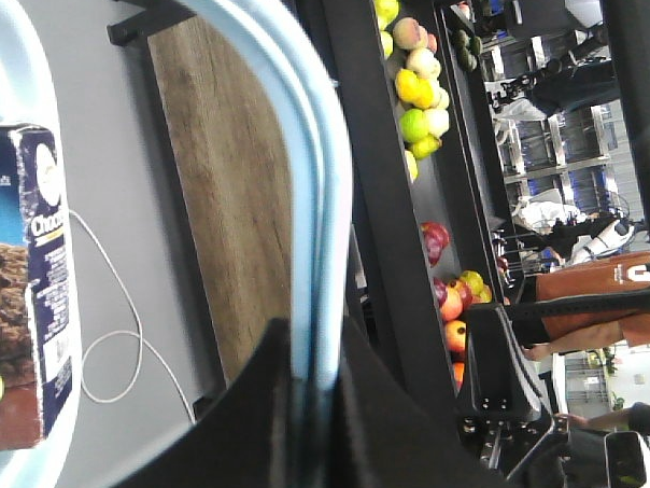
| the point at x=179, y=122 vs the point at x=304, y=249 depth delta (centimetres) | 123.8 |
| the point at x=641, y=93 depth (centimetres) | 149.5 |
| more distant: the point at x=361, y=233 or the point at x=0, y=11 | point at x=361, y=233 |
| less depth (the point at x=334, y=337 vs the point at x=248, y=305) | point at x=334, y=337 |
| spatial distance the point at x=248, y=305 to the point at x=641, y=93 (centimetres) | 123.1 |
